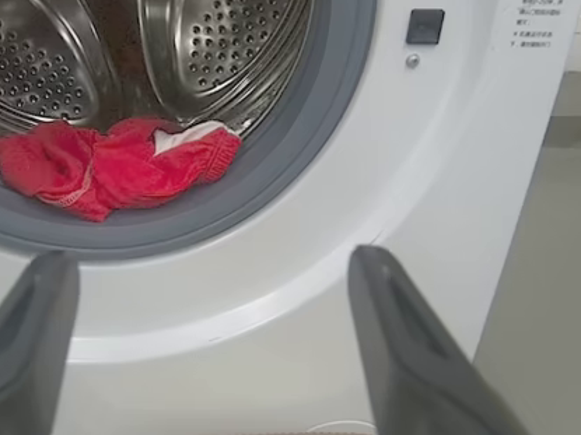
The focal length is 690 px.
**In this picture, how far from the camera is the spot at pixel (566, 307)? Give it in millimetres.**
945 mm

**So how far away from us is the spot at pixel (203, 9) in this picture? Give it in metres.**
0.707 m

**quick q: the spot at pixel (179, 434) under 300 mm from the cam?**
no

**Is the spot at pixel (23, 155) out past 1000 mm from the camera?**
no

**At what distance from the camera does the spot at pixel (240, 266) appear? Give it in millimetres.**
494 mm

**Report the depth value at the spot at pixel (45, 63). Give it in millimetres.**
722 mm

